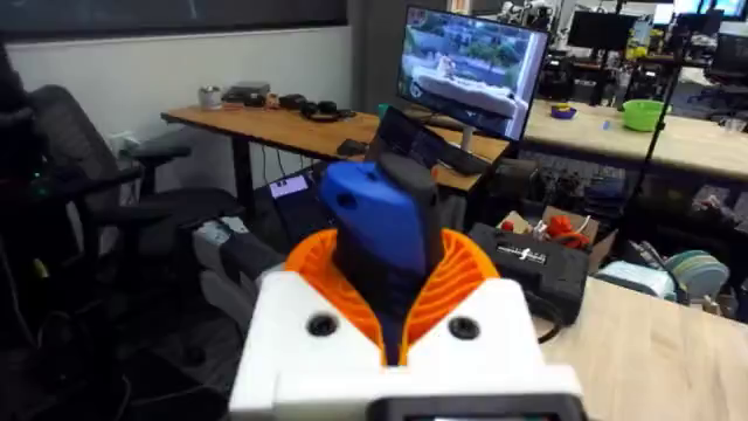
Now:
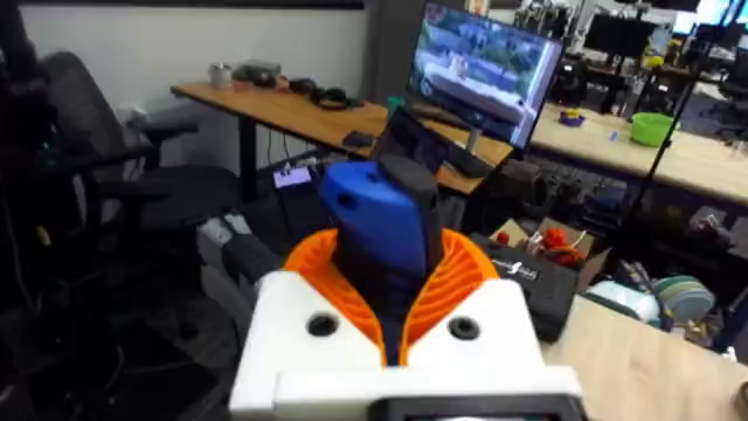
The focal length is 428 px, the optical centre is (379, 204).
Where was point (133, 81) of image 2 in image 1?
[123, 110]
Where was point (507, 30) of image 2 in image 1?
[491, 26]
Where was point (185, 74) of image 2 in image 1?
[174, 101]
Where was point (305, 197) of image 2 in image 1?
[303, 205]
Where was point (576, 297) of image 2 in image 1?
[589, 278]
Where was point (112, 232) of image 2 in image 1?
[111, 264]
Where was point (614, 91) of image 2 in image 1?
[601, 85]
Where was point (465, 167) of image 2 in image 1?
[462, 166]
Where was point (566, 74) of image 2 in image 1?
[553, 68]
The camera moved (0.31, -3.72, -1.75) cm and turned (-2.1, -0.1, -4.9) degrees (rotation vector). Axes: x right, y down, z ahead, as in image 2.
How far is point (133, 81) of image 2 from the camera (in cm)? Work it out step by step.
Same point in image 1: (123, 110)
Lens distortion: small
Without the rotation = (123, 110) rotated by (2.1, 0.1, 4.9) degrees = (131, 72)
Disparity in y = 72 - 81 = -9 px, too small to triangulate
Estimated depth ~ 212.2 cm
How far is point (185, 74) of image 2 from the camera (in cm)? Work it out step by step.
Same point in image 1: (174, 101)
Lens distortion: small
Without the rotation = (174, 101) rotated by (2.1, 0.1, 4.9) degrees = (183, 67)
Disparity in y = 67 - 74 = -7 px, too small to triangulate
Estimated depth ~ 233.8 cm
